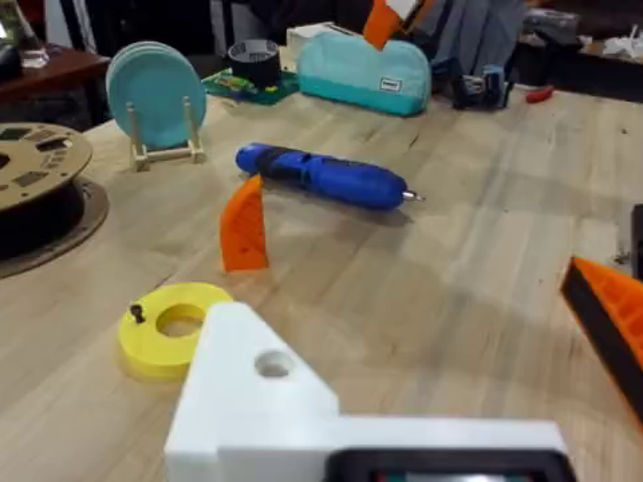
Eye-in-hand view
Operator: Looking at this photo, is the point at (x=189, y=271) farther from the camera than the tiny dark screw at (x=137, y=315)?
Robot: yes
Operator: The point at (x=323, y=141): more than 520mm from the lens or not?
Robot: yes
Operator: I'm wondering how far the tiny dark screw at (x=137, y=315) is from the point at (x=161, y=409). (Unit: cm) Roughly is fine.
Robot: around 7cm
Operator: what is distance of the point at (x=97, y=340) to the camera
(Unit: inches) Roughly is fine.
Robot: around 15in
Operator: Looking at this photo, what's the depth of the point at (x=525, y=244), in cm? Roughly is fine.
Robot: around 48cm
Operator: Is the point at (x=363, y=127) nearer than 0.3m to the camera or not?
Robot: no
